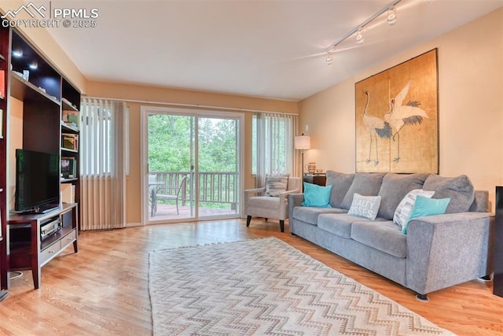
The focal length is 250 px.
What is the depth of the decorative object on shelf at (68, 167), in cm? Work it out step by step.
Opposite edges: (69, 157), (69, 178)
Actual span: about 29.6 cm
Apparent span = 178 - 157 = 21 px
Distance = focal length * actual span / apparent span = 250 * 29.6 / 21 = 352.4 cm
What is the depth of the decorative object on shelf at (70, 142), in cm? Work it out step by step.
Opposite edges: (69, 133), (69, 149)
Actual span: about 22.0 cm
Apparent span = 149 - 133 = 16 px
Distance = focal length * actual span / apparent span = 250 * 22.0 / 16 = 343.8 cm
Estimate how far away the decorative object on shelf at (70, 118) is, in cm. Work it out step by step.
Opposite edges: (75, 110), (75, 128)
Actual span: about 24.3 cm
Apparent span = 128 - 110 = 18 px
Distance = focal length * actual span / apparent span = 250 * 24.3 / 18 = 337.5 cm
